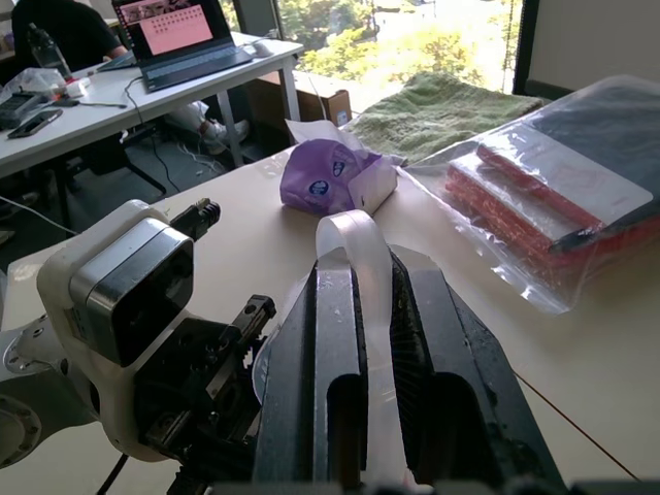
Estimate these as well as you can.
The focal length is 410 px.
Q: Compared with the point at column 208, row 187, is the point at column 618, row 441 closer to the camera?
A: Yes.
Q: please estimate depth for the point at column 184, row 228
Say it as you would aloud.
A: One hundred eighty-two millimetres.
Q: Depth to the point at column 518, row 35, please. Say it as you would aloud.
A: Nine hundred millimetres.
